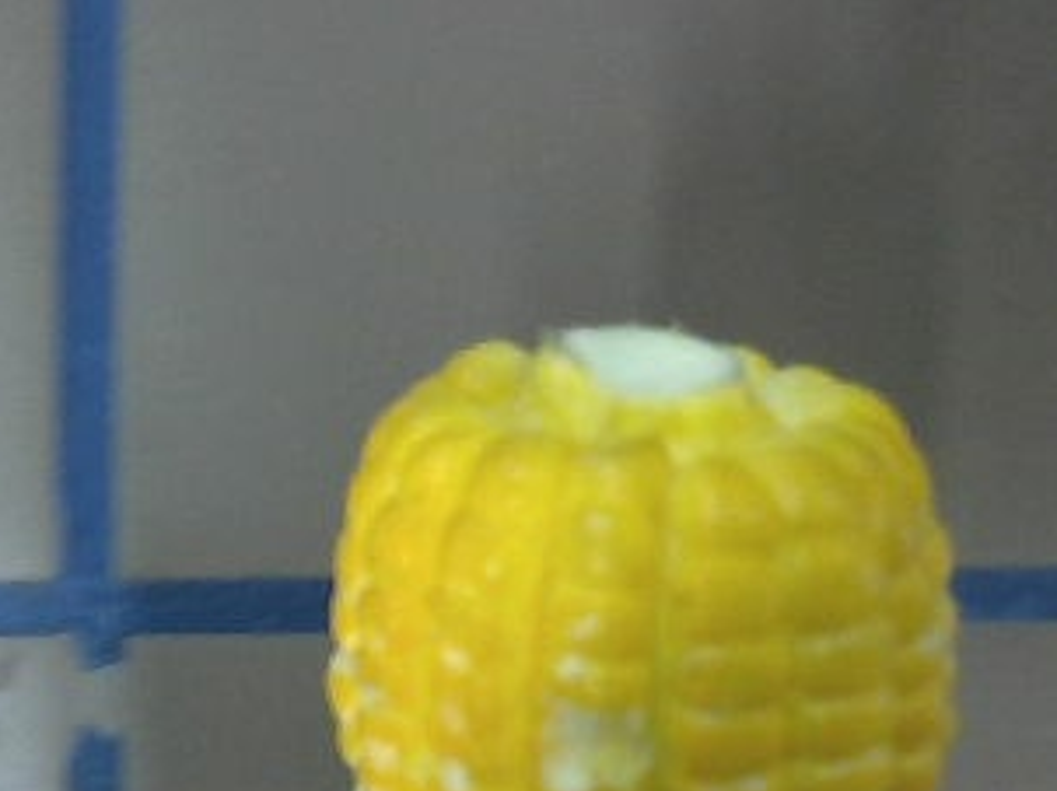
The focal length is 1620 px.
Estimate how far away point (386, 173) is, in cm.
27.7
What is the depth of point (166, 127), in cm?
27.4
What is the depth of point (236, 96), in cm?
27.4
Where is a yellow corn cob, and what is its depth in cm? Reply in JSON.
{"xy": [645, 614], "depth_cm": 11.7}
